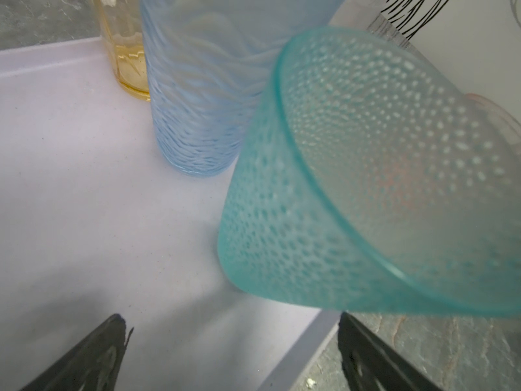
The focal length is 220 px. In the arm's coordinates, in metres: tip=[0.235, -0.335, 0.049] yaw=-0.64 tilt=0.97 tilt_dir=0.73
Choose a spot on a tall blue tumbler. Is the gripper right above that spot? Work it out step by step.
Tall blue tumbler: pixel (213, 44)
Spot straight below the gripper: (210, 323)
Offset right in the picture ≈ -0.024 m
Offset up in the picture ≈ 0.078 m
Picture right, in the arm's axes = (cos(yaw), sin(yaw)) = (cos(-0.64), sin(-0.64)) = (0.802, -0.597)
Picture up, in the arm's axes = (-sin(yaw), cos(yaw)) = (0.597, 0.802)
Move = offset right × picture right + offset up × picture up = -0.024 × (0.802, -0.597) + 0.078 × (0.597, 0.802) = (0.027, 0.077) m
New position = tip + move = (0.235, -0.335) + (0.027, 0.077) = (0.262, -0.258) m
Distance to move = √(0.027² + 0.077²) = 0.082 m
Lined up (within 0.02 m)? 0.082 ≥ 0.02, so no
